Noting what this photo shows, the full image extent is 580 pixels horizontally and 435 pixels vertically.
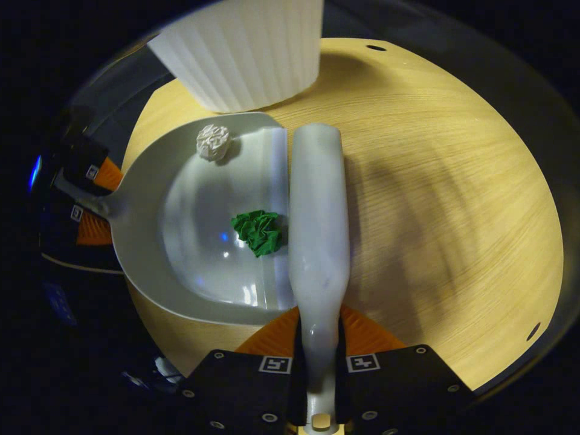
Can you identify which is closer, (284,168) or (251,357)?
(251,357)

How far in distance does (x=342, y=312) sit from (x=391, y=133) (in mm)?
206

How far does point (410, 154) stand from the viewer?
166mm

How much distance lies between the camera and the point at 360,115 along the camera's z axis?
188 millimetres

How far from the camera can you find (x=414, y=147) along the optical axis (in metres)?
0.166

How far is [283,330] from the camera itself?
0.099 meters

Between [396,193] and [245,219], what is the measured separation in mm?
140

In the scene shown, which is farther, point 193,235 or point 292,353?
point 193,235

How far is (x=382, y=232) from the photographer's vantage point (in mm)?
157

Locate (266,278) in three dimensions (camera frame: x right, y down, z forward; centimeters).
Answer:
(-2.2, 6.2, 16.6)

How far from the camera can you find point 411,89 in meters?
0.187

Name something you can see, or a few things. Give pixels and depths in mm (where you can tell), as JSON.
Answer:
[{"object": "broom", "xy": [317, 205]}, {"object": "dustpan", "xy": [154, 241], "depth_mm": 188}, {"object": "white ball", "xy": [212, 142]}, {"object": "green ball", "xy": [258, 232], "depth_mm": 157}]

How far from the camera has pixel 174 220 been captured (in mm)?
198

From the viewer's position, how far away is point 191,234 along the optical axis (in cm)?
19.0

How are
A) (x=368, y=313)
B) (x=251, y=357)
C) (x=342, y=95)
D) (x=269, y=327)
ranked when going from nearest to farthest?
(x=251, y=357) → (x=269, y=327) → (x=368, y=313) → (x=342, y=95)

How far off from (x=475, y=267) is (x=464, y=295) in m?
0.036

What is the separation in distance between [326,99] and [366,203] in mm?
163

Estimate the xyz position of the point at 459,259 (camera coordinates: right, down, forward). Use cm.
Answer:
(16.5, 4.7, 13.2)
